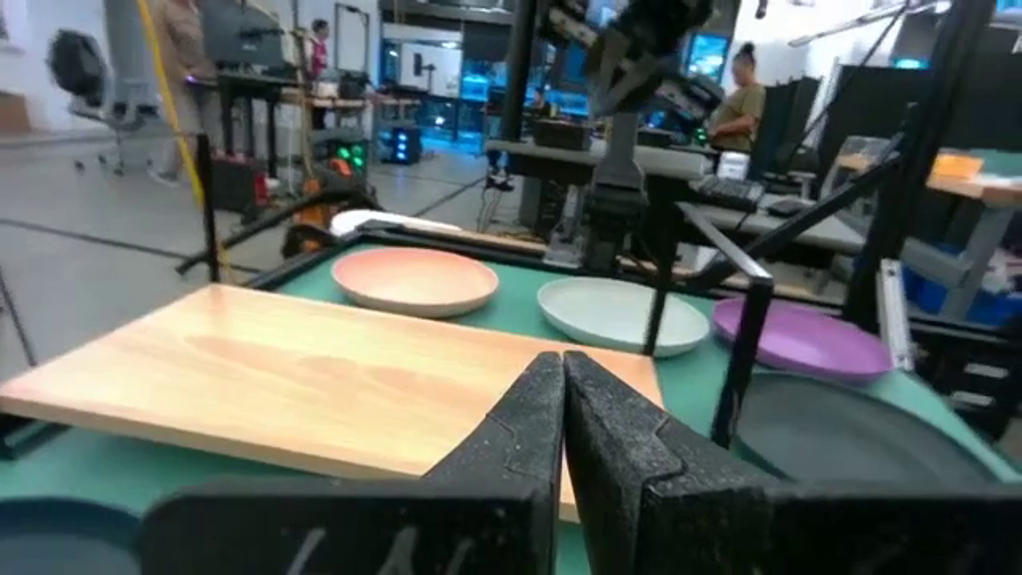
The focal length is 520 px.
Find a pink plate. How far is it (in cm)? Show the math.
Pixel: (417, 281)
Edge pixels: (332, 274), (496, 290)
Size in the image = √((496 - 332)² + (290 - 274)²) = 165 px
Actual size ≈ 18.6 cm
Depth = focal length · actual size / size in the image = 520 · 18.6 / 165 = 58.6 cm
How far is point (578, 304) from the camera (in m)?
0.61
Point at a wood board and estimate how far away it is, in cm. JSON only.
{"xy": [313, 385], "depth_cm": 33.5}
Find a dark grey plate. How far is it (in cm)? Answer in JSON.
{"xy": [821, 433], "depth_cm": 42.0}
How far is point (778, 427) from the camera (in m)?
0.42
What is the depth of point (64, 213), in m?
2.92
